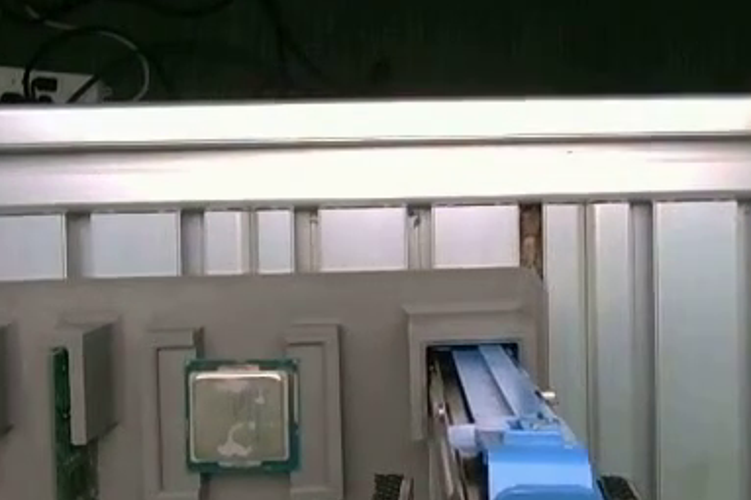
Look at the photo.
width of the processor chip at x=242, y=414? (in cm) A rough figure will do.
roughly 4 cm
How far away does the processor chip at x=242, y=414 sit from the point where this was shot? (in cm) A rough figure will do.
roughly 25 cm
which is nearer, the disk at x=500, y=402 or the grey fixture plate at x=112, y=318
the disk
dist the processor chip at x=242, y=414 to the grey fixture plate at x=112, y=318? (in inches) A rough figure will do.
roughly 2 in
